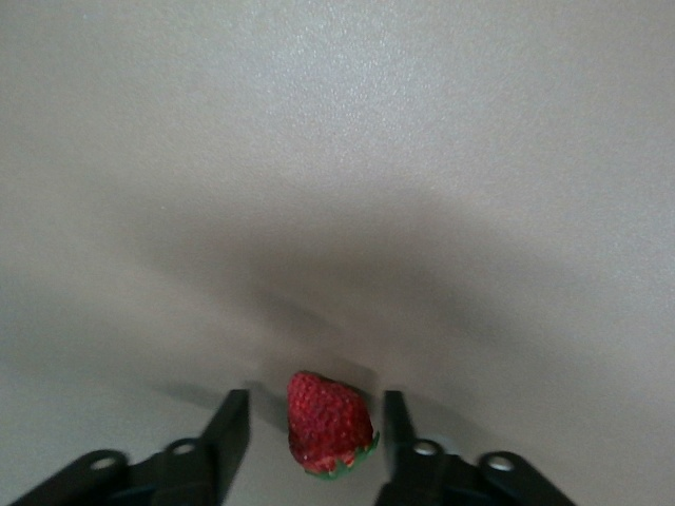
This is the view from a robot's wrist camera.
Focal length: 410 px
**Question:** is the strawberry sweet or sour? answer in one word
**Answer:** unknown

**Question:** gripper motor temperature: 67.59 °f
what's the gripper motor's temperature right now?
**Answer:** the gripper motor is at 67.59 °f.

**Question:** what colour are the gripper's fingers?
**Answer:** the gripper's fingers are black.

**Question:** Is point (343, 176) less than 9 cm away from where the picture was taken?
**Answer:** no

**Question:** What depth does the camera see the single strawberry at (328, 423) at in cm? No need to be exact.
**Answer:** 14

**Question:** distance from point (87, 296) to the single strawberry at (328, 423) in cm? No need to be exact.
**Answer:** 10

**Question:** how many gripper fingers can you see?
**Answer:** two fingers

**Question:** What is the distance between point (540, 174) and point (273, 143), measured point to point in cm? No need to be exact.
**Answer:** 9

